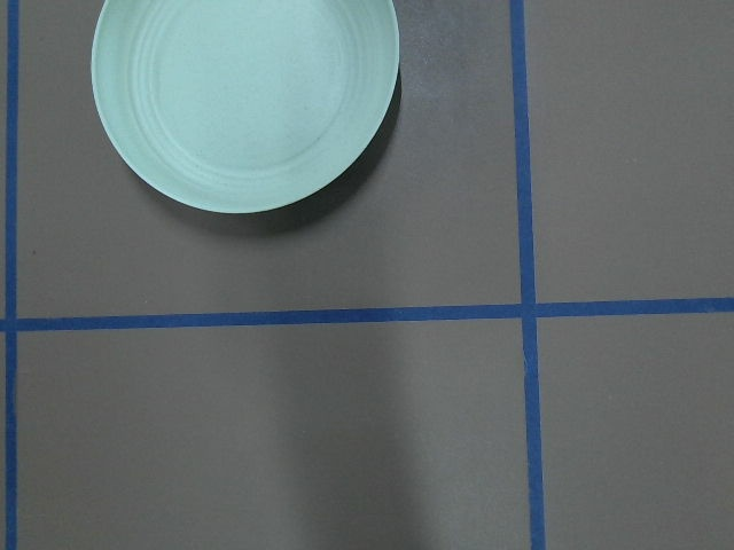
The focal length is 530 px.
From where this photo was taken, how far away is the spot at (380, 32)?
approximately 38.3cm
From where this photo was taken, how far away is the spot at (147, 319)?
approximately 41.7cm
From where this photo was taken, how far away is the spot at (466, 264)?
approximately 39.3cm
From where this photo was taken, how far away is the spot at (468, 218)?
approximately 39.4cm
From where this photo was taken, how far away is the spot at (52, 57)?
approximately 43.2cm
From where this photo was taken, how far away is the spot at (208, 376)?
approximately 41.1cm
